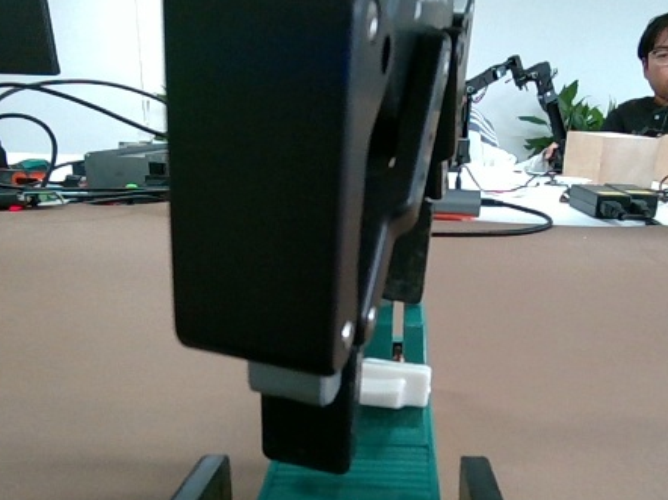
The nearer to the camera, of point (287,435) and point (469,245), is point (287,435).
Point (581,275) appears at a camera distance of 430mm.
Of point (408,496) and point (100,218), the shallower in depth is point (408,496).
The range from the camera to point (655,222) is 658mm.
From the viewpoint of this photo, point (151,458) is 203mm away.
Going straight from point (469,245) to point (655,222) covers 290mm.
